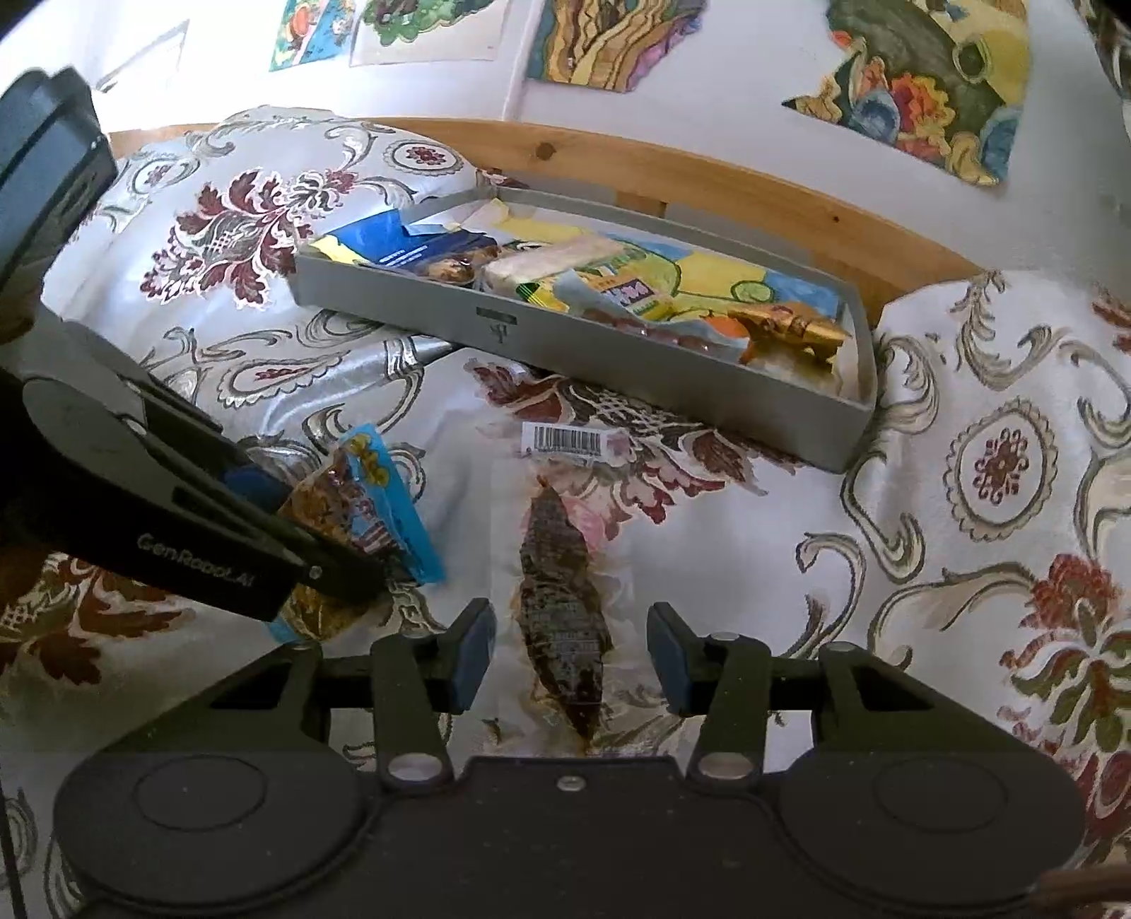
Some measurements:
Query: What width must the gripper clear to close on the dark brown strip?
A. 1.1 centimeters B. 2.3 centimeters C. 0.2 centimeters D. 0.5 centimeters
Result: B
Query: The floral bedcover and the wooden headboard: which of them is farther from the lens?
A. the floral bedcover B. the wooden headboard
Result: B
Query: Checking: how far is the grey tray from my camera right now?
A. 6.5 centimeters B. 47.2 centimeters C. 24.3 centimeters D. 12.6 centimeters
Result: C
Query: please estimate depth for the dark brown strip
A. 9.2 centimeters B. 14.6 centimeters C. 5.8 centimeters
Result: B
